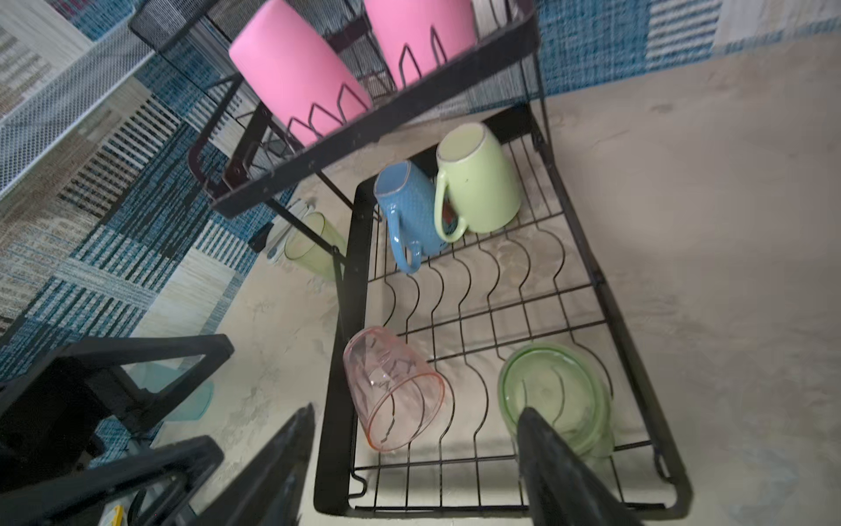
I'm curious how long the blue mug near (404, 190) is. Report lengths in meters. ~0.115m
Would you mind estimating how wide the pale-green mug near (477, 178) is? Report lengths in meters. ~0.093m
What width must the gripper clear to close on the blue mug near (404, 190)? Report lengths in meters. ~0.058m
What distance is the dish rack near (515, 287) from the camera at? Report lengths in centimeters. ~33.9cm
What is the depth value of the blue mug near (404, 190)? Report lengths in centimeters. ~33.8cm
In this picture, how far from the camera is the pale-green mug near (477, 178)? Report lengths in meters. ~0.319m
